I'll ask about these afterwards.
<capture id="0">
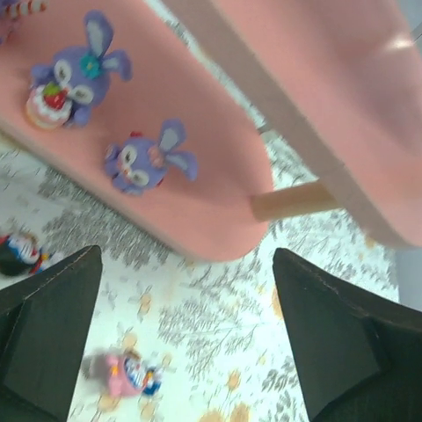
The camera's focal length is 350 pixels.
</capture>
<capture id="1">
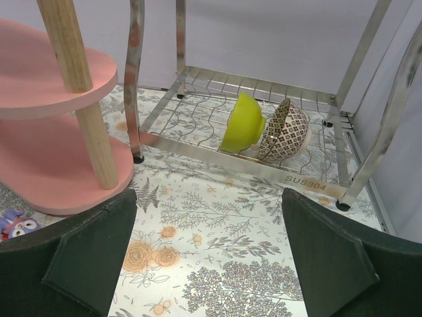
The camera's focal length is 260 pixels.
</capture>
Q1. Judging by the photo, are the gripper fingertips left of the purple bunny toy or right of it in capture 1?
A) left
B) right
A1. B

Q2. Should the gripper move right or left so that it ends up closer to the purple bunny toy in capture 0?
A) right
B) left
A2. B

